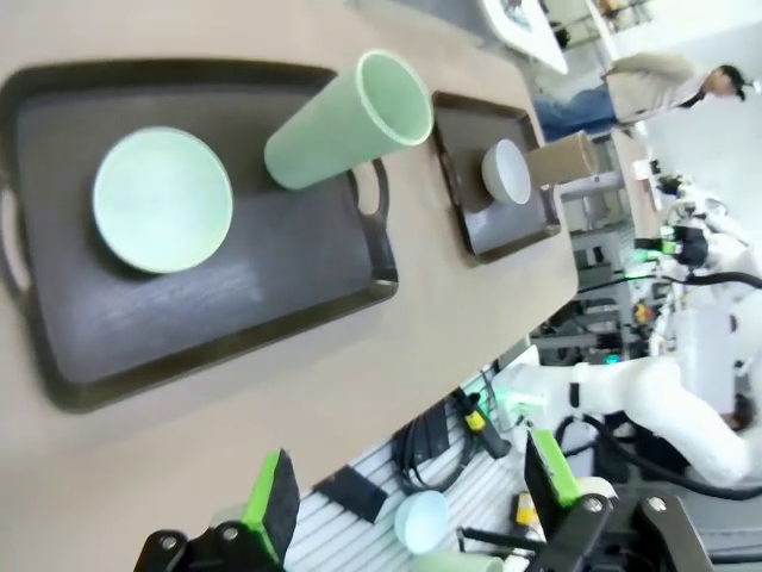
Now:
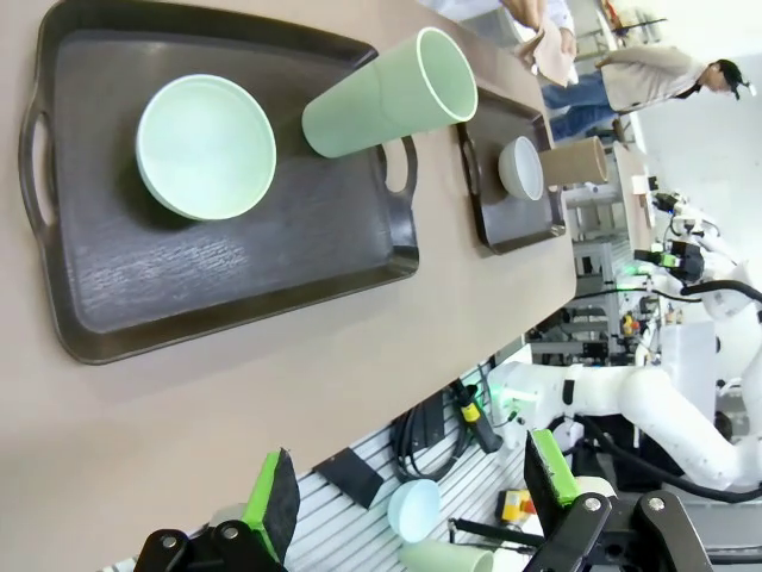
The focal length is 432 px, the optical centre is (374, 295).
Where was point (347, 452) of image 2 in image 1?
[347, 470]
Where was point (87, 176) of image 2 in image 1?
[56, 239]
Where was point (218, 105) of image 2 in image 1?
[172, 156]
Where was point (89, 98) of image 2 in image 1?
[51, 164]
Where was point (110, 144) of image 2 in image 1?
[74, 206]
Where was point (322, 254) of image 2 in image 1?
[295, 285]
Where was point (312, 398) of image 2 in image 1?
[297, 425]
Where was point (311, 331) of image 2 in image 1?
[291, 361]
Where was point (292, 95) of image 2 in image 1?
[252, 131]
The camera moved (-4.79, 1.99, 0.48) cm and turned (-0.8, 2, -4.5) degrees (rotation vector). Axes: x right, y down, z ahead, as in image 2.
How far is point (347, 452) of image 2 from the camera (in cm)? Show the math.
Same point in image 1: (347, 470)
Lens distortion: too large to triangulate
Estimated depth ≈ 71.1 cm
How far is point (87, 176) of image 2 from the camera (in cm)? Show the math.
Same point in image 1: (56, 239)
Lens distortion: too large to triangulate
Estimated depth ≈ 27.4 cm
